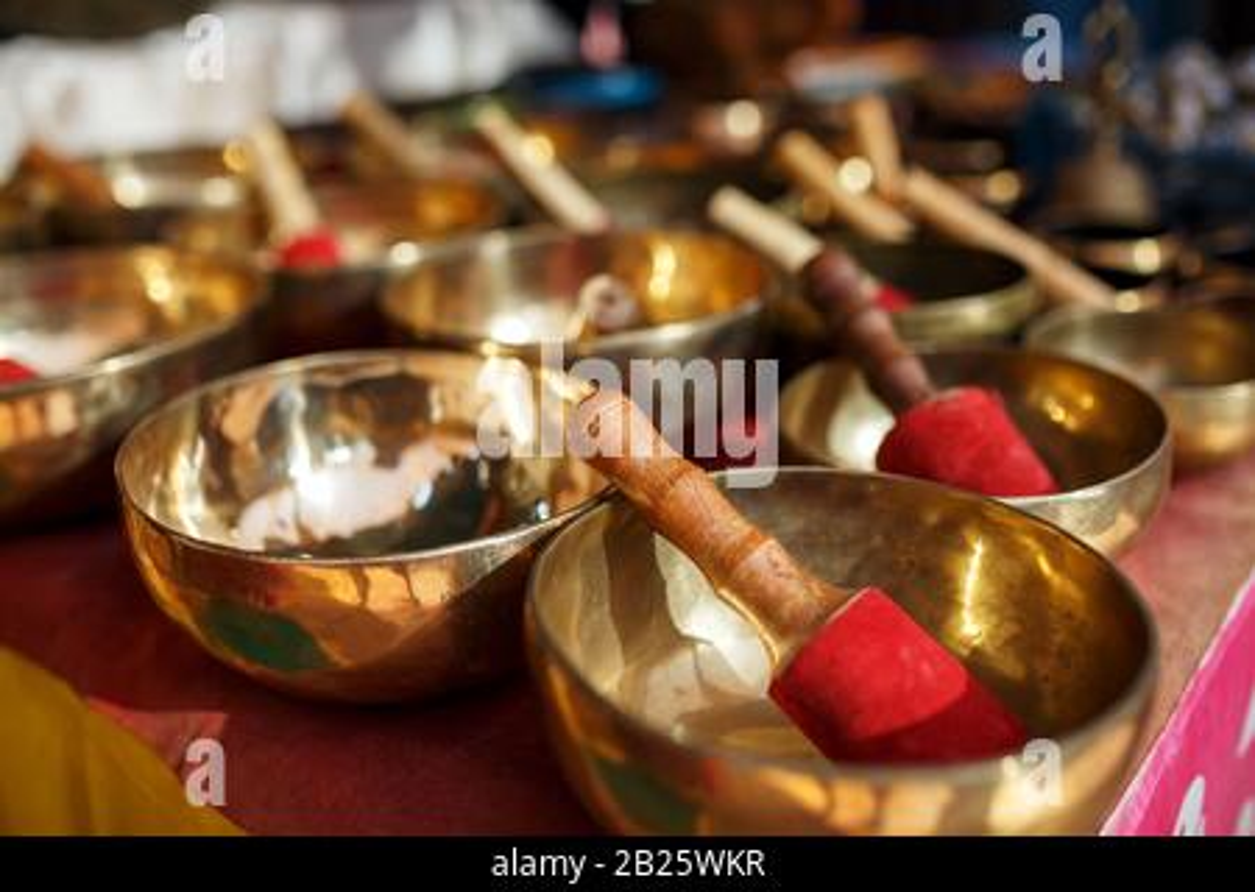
The distance between the lens and the brass singing bowl at pixel [712, 703] is 565 mm.
The extra depth of point [1128, 193] over point [461, 296] is 136 mm.
Of the mallet with red felt tip at pixel [804, 614] and the wooden stick in bowl at pixel [542, 174], the shallower in depth is the mallet with red felt tip.
Measured from the camera, point [160, 316] sits behind point [377, 742] by 273 mm.
